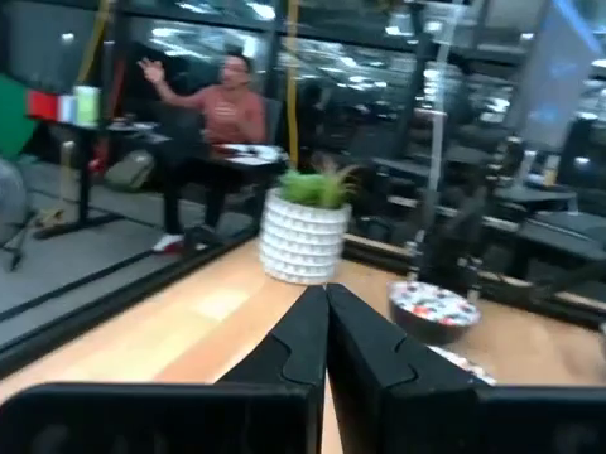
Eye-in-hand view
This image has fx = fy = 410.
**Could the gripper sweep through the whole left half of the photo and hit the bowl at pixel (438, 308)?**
No

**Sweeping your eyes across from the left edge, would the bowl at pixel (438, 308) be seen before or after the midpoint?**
After

